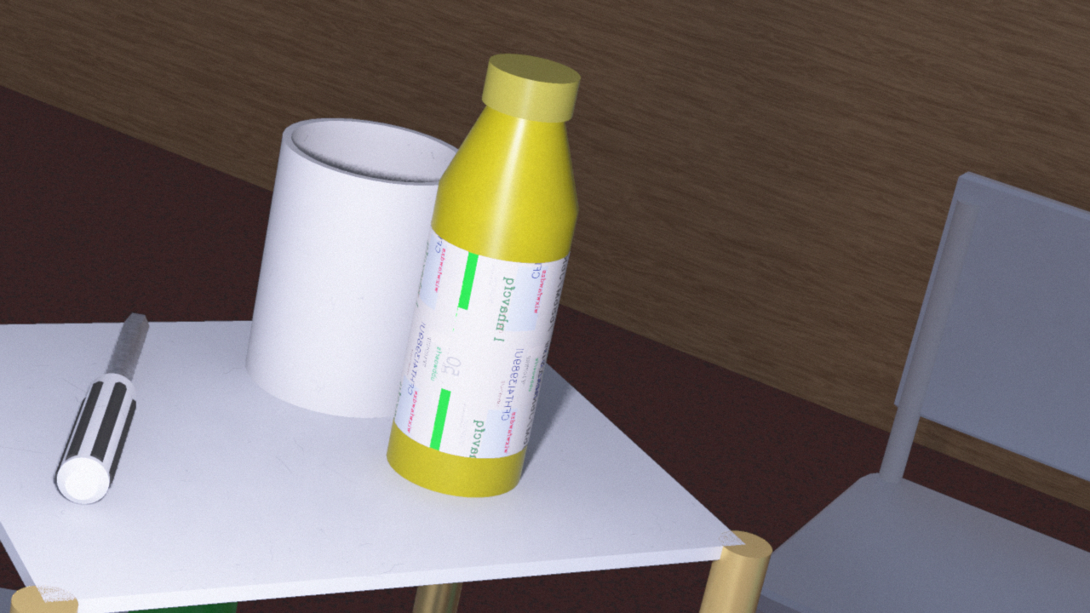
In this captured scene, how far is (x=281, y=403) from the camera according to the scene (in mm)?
755

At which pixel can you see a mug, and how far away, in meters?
(343,263), 0.734 meters

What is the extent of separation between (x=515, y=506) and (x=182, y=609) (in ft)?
1.609

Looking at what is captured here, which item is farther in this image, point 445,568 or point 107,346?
point 107,346

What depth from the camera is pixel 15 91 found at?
4768 millimetres

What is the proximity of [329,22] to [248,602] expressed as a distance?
1719 millimetres

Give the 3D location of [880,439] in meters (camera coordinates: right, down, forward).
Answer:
(0.616, 0.244, 3.904)

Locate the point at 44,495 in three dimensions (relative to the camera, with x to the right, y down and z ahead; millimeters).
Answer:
(-154, 58, 658)

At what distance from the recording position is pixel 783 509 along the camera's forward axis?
3541mm

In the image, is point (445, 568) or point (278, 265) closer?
point (445, 568)

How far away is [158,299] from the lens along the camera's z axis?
383.5 cm

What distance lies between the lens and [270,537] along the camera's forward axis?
66.2 centimetres

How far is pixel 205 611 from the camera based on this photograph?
1164 millimetres

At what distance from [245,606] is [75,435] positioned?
228.6 cm

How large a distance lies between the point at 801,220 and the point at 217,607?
9.376ft

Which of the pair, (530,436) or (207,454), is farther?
(530,436)

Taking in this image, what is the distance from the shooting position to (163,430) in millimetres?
716

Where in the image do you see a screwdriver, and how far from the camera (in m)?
(103, 421), 0.675 m

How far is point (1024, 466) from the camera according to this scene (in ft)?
12.581
